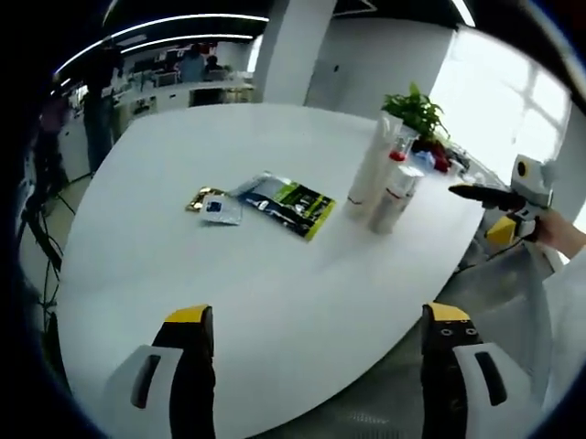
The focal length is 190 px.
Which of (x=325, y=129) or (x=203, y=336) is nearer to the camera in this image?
(x=203, y=336)

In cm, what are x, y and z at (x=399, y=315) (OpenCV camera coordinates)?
(11.6, 12.0, 21.7)

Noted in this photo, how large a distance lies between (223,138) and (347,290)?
50.3 cm

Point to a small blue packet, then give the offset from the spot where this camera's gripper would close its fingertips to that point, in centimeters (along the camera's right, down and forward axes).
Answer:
(218,208), offset (-13.9, -7.5, 14.4)

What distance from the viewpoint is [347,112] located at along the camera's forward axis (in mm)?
2640

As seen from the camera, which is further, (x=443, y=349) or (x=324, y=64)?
(x=324, y=64)

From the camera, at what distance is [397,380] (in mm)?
151

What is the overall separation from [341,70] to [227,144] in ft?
9.989

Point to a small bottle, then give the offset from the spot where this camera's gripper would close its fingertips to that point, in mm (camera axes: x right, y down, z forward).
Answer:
(396, 195), offset (129, -95, 146)

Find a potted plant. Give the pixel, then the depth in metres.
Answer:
(417,110), 0.789 metres

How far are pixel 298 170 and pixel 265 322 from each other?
1.074 feet

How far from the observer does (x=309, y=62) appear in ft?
6.801

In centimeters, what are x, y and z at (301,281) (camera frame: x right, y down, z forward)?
(-1.2, 6.7, 22.6)

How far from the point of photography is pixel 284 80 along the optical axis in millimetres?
2151

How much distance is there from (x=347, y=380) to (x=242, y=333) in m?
0.118

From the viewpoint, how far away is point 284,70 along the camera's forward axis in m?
2.018

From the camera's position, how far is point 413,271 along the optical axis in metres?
0.281

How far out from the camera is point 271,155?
1.466 ft

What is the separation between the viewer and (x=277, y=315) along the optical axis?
18.7 centimetres

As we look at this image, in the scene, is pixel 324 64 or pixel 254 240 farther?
pixel 324 64
